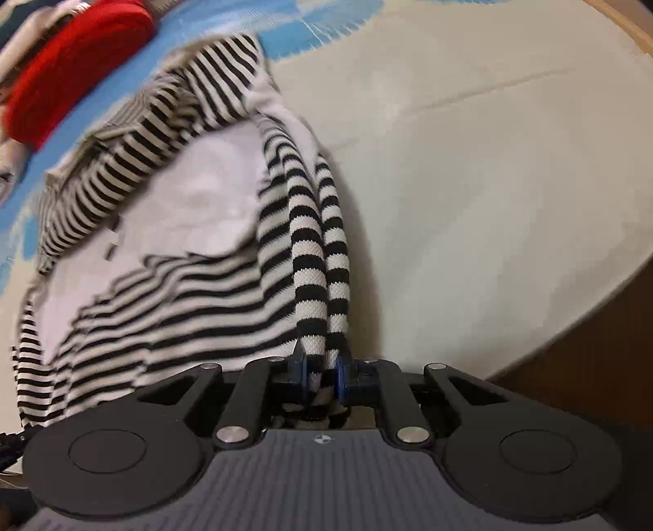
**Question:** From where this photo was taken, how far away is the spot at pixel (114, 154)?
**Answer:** 0.255 metres

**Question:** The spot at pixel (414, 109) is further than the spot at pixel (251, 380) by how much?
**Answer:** 0.160 metres

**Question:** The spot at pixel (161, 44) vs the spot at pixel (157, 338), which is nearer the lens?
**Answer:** the spot at pixel (157, 338)

